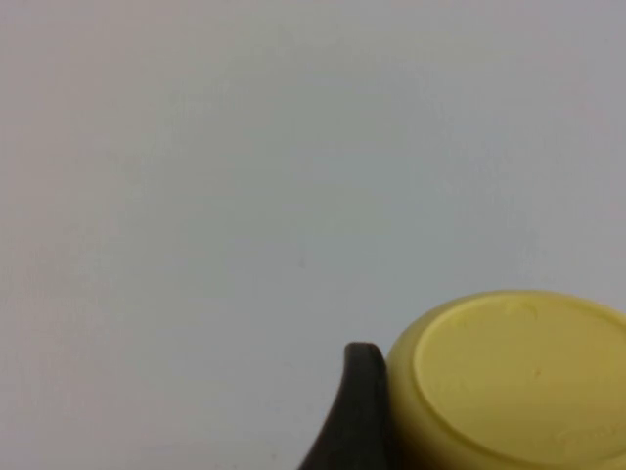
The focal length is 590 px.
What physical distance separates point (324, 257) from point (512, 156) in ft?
0.721

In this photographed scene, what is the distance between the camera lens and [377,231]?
63.3cm

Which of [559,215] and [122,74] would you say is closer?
[122,74]

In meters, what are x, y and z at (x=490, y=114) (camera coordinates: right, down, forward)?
(0.174, -0.124, 0.593)

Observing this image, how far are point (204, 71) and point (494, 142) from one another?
296 millimetres

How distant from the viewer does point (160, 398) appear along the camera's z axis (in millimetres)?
636

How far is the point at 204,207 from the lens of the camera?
0.607 meters

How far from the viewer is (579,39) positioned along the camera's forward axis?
0.583 meters

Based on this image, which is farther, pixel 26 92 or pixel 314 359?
pixel 314 359

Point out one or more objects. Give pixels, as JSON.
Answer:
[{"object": "cup", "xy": [518, 381]}]

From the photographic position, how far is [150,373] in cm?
62.6

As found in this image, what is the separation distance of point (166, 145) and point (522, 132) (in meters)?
0.358

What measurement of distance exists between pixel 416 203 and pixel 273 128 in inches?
6.61

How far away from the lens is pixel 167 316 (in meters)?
0.619

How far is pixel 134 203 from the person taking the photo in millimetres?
599

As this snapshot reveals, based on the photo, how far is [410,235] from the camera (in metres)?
0.632

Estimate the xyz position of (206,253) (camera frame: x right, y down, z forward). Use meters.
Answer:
(-0.113, 0.014, 0.618)
